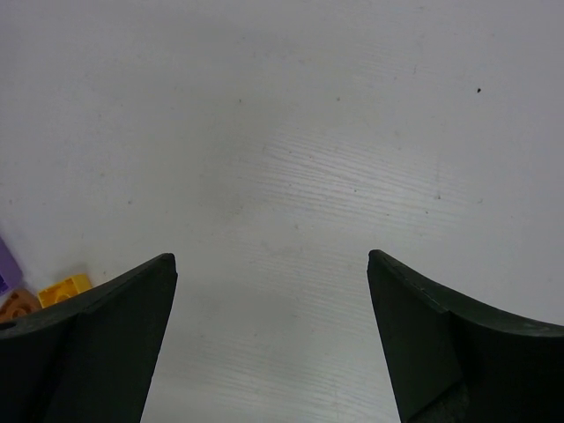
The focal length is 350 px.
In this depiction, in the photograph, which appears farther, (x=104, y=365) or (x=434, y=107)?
(x=434, y=107)

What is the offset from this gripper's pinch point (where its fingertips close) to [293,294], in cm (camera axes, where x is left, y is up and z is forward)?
(-1.4, -5.0, 14.8)

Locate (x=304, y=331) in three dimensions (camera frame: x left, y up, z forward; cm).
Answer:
(-1.8, -10.0, 29.5)

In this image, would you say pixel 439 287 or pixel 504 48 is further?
pixel 504 48

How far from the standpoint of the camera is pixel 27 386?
0.209ft

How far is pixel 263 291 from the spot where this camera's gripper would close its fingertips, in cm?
15.6

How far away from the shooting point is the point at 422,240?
30.2 cm

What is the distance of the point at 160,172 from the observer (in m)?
0.30

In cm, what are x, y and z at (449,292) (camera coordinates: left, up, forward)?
(-4.5, -2.1, 9.3)

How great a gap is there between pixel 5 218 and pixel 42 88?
119mm

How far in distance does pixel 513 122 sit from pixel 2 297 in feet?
1.54

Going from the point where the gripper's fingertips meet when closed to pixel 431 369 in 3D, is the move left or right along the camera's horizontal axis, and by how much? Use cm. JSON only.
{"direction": "right", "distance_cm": 4.1}

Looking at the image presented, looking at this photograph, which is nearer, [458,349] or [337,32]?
[458,349]

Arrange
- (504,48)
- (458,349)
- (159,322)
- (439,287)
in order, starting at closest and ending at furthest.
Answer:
(458,349) < (439,287) < (159,322) < (504,48)

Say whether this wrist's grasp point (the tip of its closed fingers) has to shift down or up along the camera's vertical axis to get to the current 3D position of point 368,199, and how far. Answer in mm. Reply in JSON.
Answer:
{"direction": "up", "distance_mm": 32}

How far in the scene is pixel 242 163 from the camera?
0.30m

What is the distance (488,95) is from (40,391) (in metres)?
0.36

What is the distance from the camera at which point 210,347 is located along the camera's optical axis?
0.29 meters

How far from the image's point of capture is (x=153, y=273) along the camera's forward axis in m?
0.12

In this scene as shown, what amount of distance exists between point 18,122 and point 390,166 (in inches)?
13.00

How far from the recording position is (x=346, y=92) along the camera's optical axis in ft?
1.01

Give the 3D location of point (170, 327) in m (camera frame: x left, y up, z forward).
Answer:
(0.096, -0.096, 0.294)

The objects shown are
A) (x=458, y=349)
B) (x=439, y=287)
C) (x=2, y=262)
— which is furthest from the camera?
(x=2, y=262)

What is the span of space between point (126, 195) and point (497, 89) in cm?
34.4

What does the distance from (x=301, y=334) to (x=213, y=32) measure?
277 millimetres

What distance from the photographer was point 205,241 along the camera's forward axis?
29.9cm

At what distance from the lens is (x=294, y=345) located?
11.60 inches
